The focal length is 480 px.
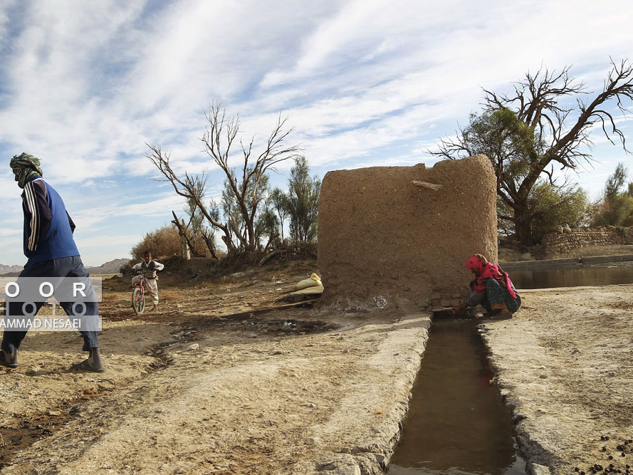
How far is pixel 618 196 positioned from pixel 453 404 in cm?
2946

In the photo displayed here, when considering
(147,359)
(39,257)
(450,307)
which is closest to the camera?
(39,257)

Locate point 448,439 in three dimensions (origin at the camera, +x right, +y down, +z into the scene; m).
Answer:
(0.80, 1.23, 2.93)

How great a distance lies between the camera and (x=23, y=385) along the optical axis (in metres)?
3.64

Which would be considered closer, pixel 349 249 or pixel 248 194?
pixel 349 249

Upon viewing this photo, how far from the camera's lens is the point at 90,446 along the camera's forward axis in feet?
8.43

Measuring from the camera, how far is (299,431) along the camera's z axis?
2.79 meters

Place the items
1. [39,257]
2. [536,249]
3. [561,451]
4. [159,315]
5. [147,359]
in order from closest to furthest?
[561,451]
[39,257]
[147,359]
[159,315]
[536,249]

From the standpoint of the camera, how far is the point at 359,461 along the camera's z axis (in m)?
2.40

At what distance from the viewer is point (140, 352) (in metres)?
5.15

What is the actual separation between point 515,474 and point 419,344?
2499mm

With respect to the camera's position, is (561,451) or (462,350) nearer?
(561,451)

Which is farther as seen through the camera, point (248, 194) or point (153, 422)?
point (248, 194)

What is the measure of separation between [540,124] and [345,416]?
78.2ft

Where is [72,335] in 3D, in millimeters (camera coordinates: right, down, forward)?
(-2884, 1156, 5648)

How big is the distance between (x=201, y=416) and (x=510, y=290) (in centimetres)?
505

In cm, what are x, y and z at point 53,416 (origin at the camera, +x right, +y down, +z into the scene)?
(-178, 122, 323)

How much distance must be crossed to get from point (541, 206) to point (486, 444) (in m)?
21.6

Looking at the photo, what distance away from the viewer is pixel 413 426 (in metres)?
3.10

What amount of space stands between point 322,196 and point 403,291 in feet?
6.67

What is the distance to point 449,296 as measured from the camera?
285 inches

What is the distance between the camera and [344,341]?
539 cm

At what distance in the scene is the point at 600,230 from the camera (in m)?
23.5
